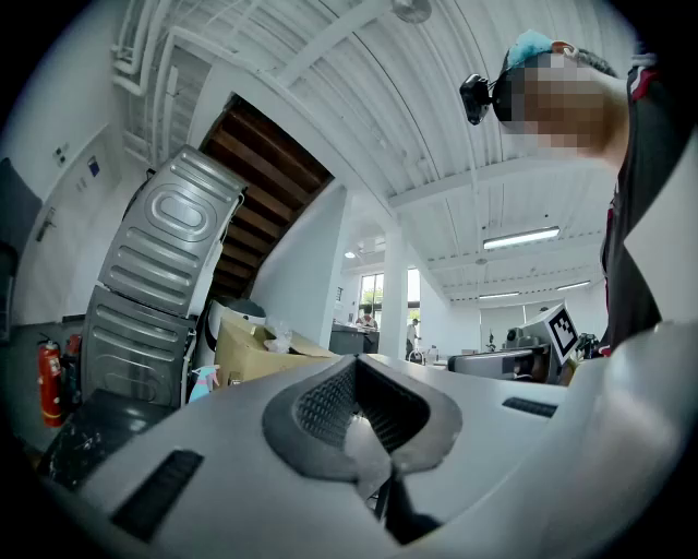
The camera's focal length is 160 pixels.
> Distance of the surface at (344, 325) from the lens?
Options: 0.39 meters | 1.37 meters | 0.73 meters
1.37 meters
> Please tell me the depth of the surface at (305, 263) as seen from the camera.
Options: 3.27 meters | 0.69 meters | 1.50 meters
1.50 meters
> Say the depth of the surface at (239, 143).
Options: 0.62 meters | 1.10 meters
1.10 meters
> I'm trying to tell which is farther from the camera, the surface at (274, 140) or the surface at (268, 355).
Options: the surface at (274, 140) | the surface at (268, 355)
the surface at (274, 140)
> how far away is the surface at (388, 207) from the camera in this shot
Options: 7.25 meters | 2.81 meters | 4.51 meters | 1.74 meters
1.74 meters
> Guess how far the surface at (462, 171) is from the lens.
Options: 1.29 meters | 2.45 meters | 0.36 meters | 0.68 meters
1.29 meters
